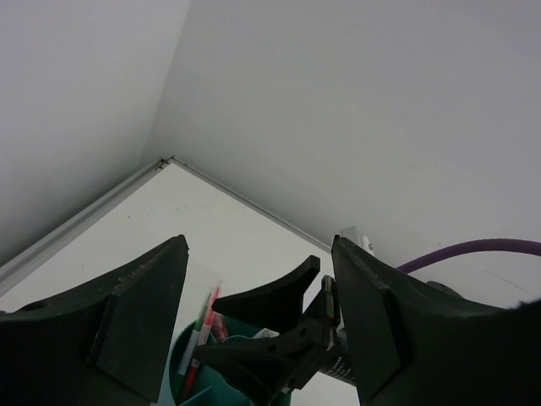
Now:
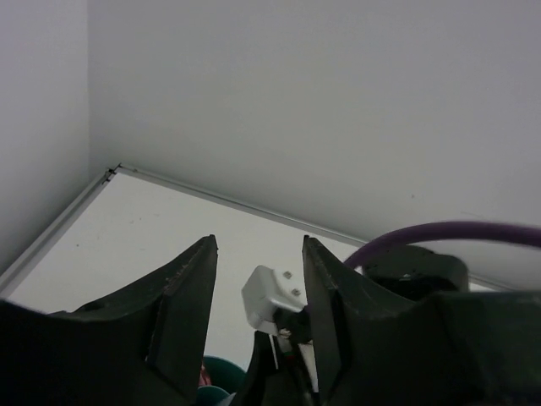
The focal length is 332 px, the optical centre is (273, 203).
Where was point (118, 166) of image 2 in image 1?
[171, 157]
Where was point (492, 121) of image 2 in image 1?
[529, 185]
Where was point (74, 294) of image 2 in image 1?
[121, 259]
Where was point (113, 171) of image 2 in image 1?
[166, 161]
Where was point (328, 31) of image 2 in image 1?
[391, 75]
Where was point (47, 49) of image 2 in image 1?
[147, 42]
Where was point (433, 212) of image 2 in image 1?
[456, 262]
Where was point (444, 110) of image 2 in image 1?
[484, 166]
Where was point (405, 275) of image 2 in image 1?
moved
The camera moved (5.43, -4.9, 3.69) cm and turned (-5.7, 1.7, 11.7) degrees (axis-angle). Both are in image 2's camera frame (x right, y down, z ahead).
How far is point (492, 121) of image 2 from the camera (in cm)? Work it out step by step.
Same point in image 1: (529, 185)
Lens distortion: small
With the camera's turn undone = (529, 185) rotated by (5.7, -1.7, -11.7) degrees = (506, 102)
Shift in y = 102 - 121 = -19 px
Pixels from centre = 102 - 203 = -101 px
Depth = (focal length × move down - pixels from centre × move ahead) / shift = (332 × (-4.9) - (-101) × 3.69) / (-19) = (-1626.8 - (-372.69)) / (-19) = -1254.11 / (-19) = 66.0 cm
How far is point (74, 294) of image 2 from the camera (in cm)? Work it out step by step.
Same point in image 1: (121, 259)
Lens distortion: small
With the camera's turn undone = (121, 259) rotated by (5.7, -1.7, -11.7) degrees = (123, 257)
Shift in x = 123 - 74 = 49 px
Pixels from centre = 123 - 273 = -150 px
Depth = (focal length × move right - pixels from centre × move ahead) / shift = (332 × 5.43 - (-150) × 3.69) / 49 = (1802.76 - (-553.5)) / 49 = 2356.26 / 49 = 48.1 cm
